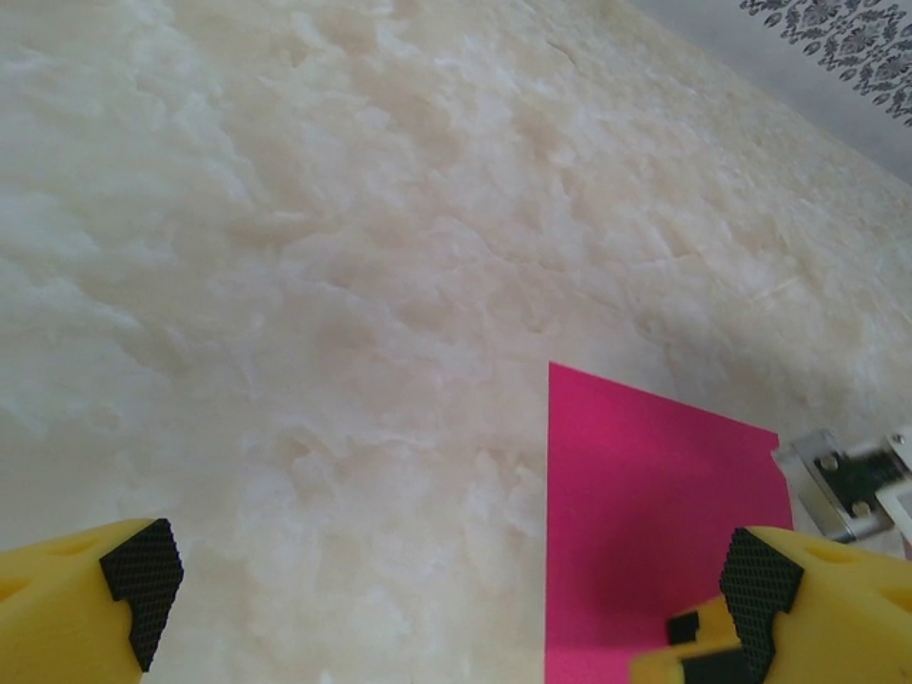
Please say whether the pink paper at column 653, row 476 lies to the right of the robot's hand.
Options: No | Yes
Yes
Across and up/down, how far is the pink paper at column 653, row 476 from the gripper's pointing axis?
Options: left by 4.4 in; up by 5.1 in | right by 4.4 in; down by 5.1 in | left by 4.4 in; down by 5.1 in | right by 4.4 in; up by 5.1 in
right by 4.4 in; down by 5.1 in
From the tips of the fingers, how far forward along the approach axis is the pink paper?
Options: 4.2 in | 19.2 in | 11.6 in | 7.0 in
7.0 in
